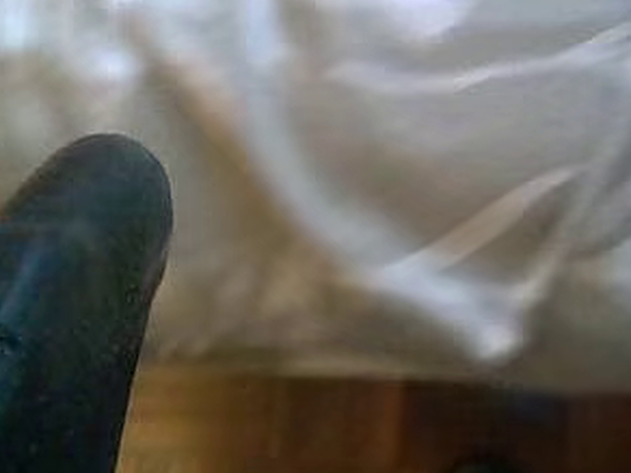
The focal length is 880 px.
the spot at pixel (333, 134) z-depth: 10.5 in
camera range to the spot at pixel (344, 210): 10.7 in
camera depth of the spot at pixel (489, 85): 10.3 in
the spot at pixel (457, 169) camera depth: 10.4 in
lens-to-spot at pixel (301, 42) distance: 10.5 in
